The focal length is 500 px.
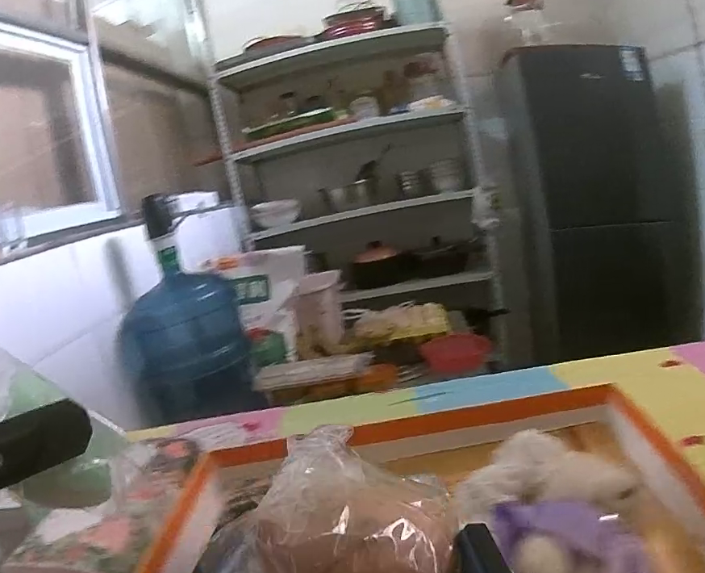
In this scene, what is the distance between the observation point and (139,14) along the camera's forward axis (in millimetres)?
1762

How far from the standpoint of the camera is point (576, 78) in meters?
1.622

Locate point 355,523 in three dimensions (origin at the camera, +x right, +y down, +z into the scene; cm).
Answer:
(0.1, 4.9, 9.5)

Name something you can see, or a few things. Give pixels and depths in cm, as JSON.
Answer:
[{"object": "bagged brown ball", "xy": [356, 558], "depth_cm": 8.9}, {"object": "plush toy", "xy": [569, 521], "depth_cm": 15.3}, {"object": "orange-rimmed tray", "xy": [687, 516], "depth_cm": 19.4}]

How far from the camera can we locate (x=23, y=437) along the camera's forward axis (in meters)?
0.107

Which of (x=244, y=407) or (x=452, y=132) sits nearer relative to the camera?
(x=244, y=407)

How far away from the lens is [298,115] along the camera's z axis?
7.176 feet

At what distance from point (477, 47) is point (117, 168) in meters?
1.712

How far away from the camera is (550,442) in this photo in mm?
256

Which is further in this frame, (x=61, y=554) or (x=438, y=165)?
(x=438, y=165)

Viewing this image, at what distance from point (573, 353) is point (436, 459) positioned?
1.738m

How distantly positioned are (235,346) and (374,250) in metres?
1.169

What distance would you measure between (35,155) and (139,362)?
589 millimetres

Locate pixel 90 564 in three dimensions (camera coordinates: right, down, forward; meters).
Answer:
(-0.133, 0.130, 0.192)

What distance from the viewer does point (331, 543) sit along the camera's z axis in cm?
9.1

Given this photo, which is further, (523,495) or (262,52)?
(262,52)

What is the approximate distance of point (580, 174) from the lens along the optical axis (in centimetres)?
171.3

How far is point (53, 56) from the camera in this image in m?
1.093
